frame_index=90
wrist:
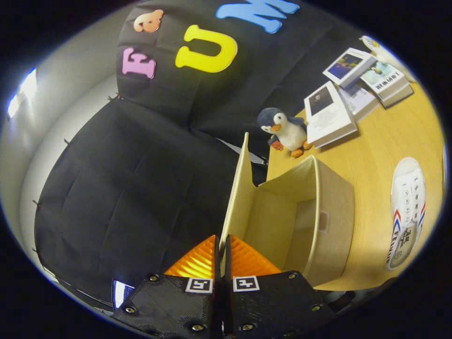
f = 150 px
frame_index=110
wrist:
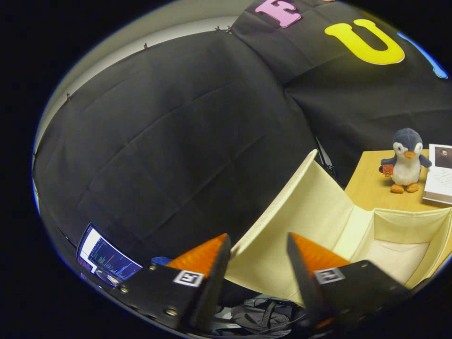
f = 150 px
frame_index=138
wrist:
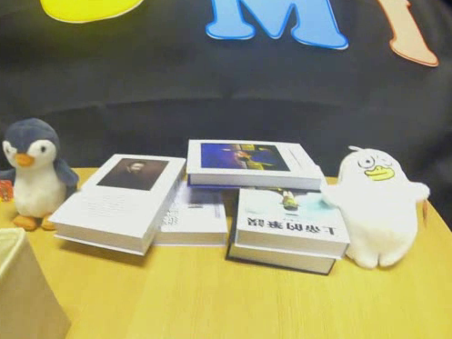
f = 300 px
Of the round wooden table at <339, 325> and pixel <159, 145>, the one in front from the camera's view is the round wooden table at <339, 325>.
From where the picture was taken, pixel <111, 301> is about 0.342 metres away.
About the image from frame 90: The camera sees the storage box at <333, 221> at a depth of 0.189 metres.
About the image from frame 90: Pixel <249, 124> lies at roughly 0.947 metres from the camera.
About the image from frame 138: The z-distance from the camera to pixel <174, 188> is 0.544 metres.
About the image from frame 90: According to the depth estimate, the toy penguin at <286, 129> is 0.508 metres from the camera.
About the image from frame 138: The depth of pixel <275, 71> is 0.708 metres.
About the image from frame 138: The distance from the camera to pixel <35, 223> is 0.483 metres.
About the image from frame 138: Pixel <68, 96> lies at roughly 0.713 metres from the camera.
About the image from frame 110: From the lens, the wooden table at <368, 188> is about 0.392 metres away.
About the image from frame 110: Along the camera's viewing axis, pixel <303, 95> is 0.706 metres out.
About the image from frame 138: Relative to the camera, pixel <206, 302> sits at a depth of 0.359 metres.
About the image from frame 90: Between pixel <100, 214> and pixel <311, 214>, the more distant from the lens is pixel <100, 214>.
